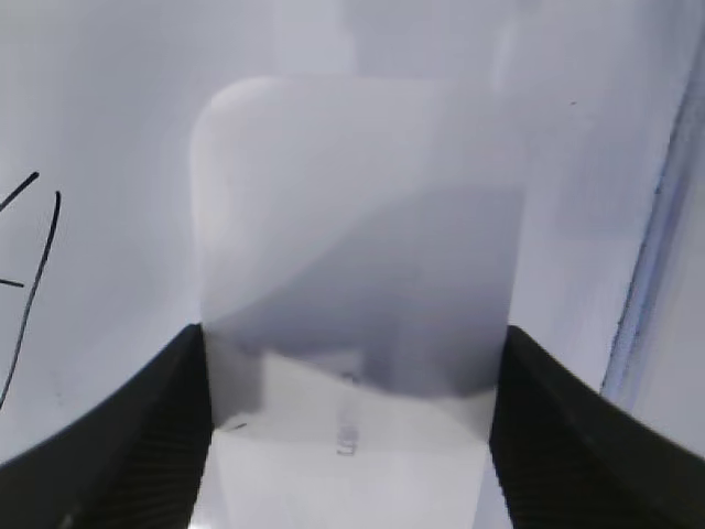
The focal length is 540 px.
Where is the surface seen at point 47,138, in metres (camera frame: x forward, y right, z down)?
(0.257, -0.145, -0.050)

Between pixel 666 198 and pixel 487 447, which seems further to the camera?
pixel 666 198

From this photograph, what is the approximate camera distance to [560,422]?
0.081m

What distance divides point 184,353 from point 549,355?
0.224ft

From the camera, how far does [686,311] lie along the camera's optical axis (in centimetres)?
29.0

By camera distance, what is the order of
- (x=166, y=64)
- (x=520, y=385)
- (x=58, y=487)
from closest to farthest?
(x=58, y=487) < (x=520, y=385) < (x=166, y=64)

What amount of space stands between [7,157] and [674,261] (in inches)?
13.09

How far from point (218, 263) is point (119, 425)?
3.4cm

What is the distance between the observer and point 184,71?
10.08 inches

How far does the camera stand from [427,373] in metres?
0.112

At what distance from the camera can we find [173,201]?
0.863 feet

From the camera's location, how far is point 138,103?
0.842 feet

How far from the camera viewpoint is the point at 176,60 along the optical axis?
25.5cm

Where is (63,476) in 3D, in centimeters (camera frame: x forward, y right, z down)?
(6.7, -3.6, 2.9)

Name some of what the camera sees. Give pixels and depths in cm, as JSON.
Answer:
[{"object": "eraser", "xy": [358, 244], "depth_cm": 10.2}]

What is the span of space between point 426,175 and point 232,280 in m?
0.042

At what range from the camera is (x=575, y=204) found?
10.73 inches

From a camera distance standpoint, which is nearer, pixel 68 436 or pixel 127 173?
pixel 68 436
